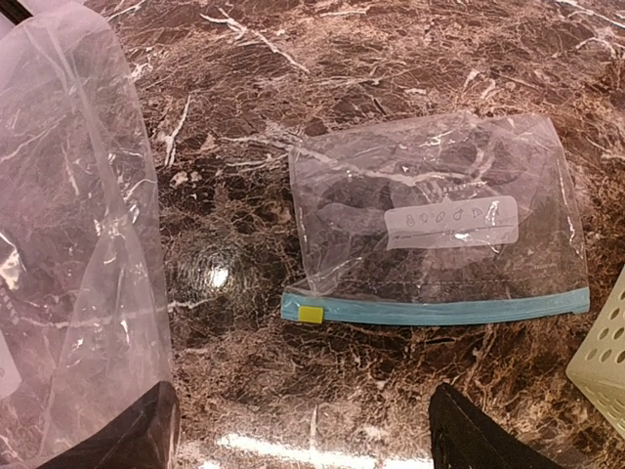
Seen from the camera, the point at (x=273, y=268) lies at a depth of 21.2 centimetres.
The point at (x=110, y=334) is at a depth of 22.7 centimetres.
The point at (x=550, y=172) has a depth from the camera of 18.6 centimetres.
The camera sees the point at (x=492, y=200) at a depth of 17.4 centimetres.
Looking through the camera, the point at (x=482, y=249) is about 18.7 centimetres away.
Looking at the point at (x=82, y=390) and the point at (x=471, y=224), what sits nearer the lens is the point at (x=471, y=224).
